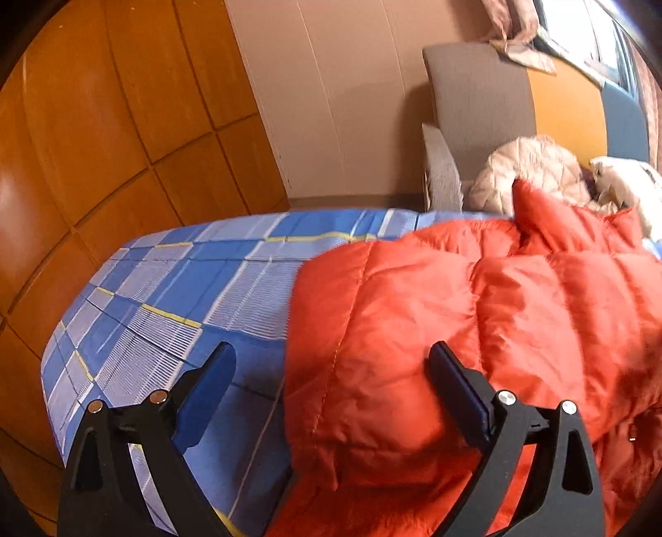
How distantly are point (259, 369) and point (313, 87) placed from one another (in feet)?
4.272

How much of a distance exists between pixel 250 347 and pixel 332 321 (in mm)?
113

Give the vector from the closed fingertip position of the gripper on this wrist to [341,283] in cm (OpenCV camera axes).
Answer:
(0.7, -3.0, 3.6)

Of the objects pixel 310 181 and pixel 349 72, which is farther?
pixel 310 181

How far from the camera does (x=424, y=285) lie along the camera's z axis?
15.2cm

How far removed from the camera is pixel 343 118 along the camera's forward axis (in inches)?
43.03

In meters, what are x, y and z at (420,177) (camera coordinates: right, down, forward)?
(0.455, -0.507, 1.168)

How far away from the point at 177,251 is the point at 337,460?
0.458m

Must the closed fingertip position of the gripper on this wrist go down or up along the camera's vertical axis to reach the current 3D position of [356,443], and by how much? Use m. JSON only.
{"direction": "down", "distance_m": 0.039}

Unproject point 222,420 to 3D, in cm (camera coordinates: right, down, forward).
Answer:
(-8.8, 11.7, 17.0)

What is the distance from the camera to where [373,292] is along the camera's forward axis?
0.151 meters

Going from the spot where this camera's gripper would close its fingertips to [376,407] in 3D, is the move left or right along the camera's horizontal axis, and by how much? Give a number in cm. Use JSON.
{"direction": "right", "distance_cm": 2.0}

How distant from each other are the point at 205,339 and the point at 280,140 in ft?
4.466

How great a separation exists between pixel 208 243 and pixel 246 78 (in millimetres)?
1202

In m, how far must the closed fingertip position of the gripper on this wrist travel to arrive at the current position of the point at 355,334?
0.014

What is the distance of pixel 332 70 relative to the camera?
0.917m

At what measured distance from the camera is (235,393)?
0.187 metres

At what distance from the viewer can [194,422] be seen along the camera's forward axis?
0.225 ft

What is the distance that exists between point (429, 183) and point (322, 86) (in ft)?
3.092

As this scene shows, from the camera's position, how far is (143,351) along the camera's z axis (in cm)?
24.9

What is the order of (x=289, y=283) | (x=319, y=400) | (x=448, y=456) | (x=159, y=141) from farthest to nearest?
(x=159, y=141), (x=289, y=283), (x=319, y=400), (x=448, y=456)

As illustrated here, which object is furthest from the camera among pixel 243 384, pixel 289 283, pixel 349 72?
pixel 349 72

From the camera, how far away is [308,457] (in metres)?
0.102

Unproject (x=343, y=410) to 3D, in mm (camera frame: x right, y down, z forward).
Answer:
(6, 62, 106)

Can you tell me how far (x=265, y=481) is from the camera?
0.127 meters

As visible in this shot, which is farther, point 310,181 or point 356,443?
point 310,181

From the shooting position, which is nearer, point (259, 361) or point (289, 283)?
point (259, 361)
